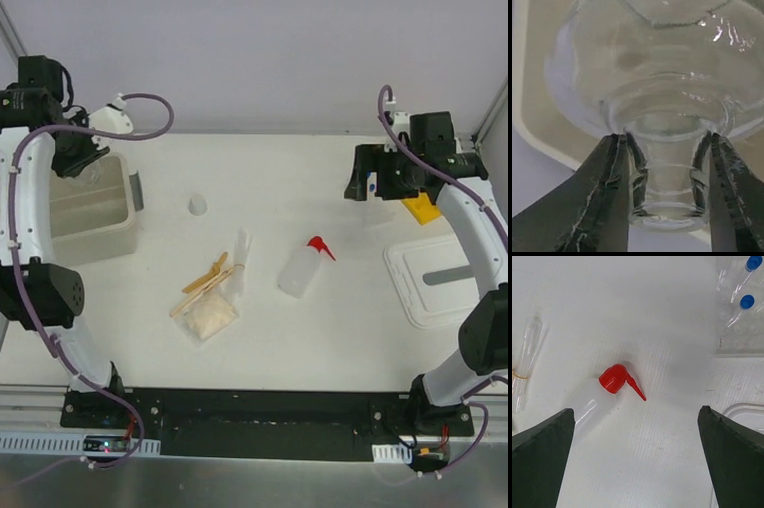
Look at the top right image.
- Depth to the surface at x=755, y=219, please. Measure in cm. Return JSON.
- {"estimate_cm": 8.4}
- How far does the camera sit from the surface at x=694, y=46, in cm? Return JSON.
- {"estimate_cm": 14.8}
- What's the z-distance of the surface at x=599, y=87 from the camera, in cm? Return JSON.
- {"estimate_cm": 15.3}
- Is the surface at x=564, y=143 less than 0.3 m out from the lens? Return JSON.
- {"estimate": false}
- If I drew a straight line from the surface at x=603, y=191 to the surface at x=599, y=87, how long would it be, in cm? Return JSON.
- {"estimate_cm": 5.8}
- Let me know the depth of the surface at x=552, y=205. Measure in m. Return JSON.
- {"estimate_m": 0.094}
